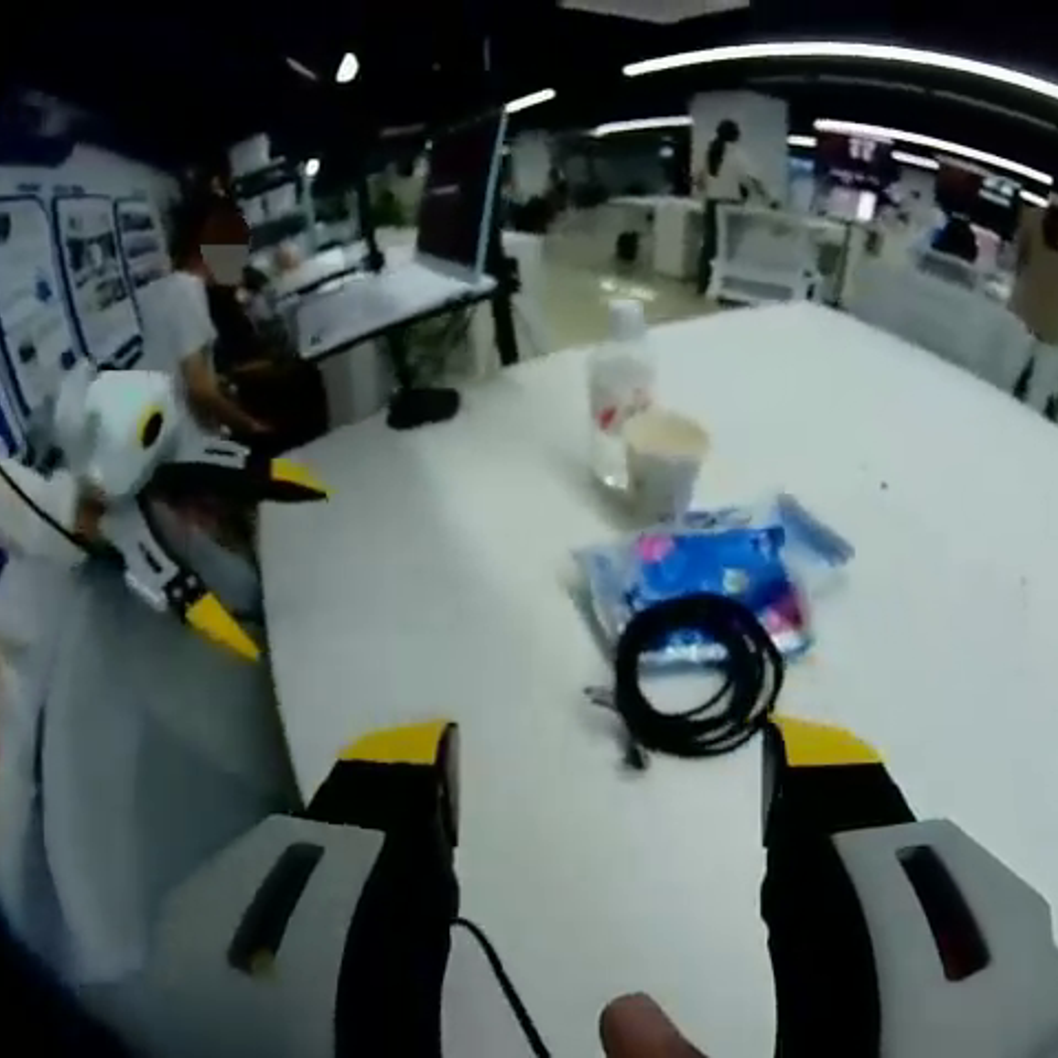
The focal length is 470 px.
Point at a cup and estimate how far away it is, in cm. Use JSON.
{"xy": [668, 446], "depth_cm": 39.0}
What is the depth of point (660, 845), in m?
0.214
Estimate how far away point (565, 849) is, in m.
0.214
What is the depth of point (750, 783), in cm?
23.9
